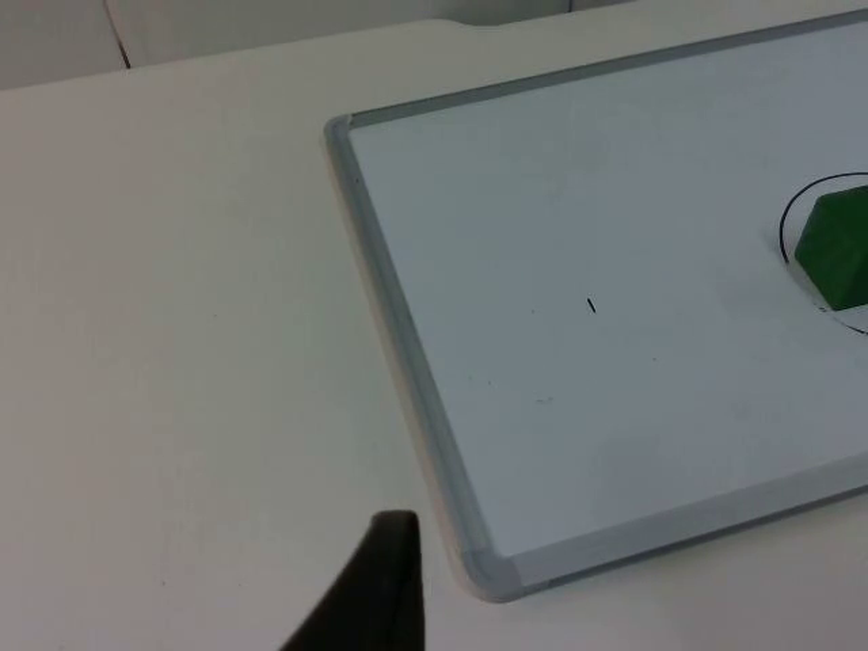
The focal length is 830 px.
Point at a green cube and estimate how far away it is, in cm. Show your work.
Location: (833, 243)
Opposite edges: (831, 194), (831, 305)
Span in the image = 305 − 194 = 111 px
Physical span ≈ 6.6 cm
Depth = focal length × physical span ÷ span in the image = 830 × 6.6 ÷ 111 = 49.4 cm
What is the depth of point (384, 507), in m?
0.424
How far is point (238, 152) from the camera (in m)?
0.617
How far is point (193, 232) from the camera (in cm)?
56.2
